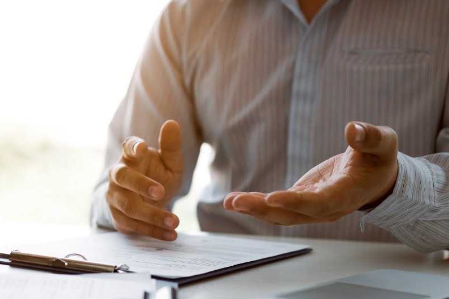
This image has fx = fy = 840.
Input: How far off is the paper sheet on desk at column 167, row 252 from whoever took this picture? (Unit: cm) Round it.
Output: 82 cm
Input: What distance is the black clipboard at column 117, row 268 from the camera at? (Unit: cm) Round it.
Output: 71 cm
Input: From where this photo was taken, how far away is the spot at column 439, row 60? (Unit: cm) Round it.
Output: 105 cm
